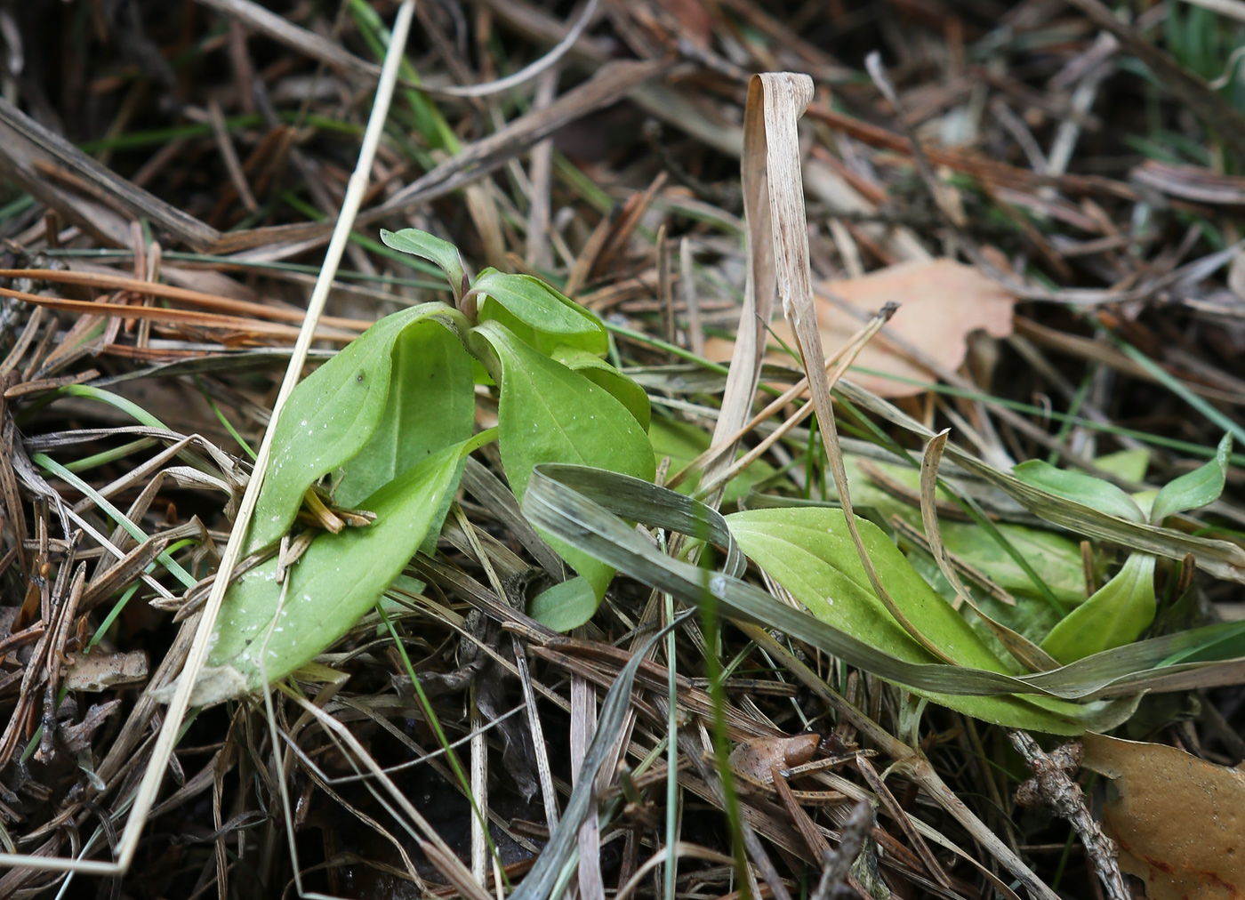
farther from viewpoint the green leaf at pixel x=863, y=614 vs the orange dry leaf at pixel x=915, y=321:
The orange dry leaf
